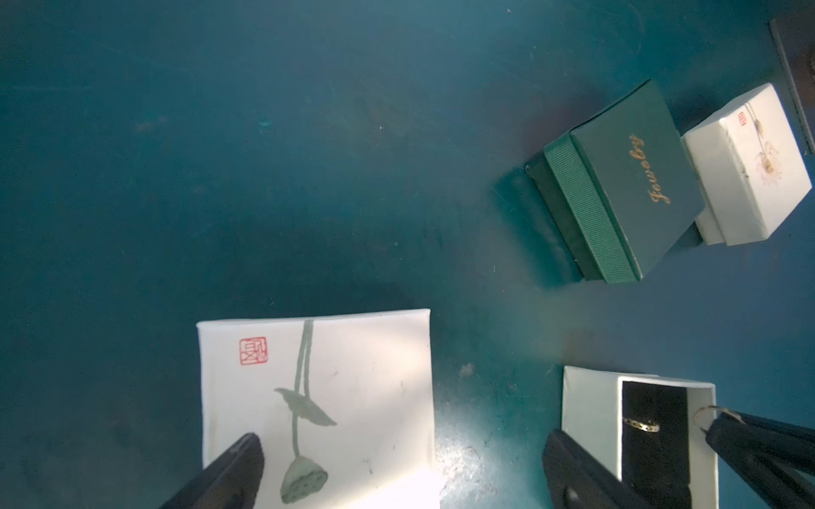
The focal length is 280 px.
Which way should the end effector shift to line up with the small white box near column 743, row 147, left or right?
right
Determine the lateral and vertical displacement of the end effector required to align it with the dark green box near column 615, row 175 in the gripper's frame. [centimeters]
right: 11 centimeters, up: 6 centimeters
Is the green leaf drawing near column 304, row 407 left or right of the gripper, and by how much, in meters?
left: 0.04 meters
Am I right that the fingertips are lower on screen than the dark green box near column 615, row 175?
yes
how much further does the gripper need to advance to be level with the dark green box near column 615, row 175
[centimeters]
9 centimeters
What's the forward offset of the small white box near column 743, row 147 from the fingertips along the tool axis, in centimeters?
14 centimeters
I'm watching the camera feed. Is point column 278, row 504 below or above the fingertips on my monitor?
below
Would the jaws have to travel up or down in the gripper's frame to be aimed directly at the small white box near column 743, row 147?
up
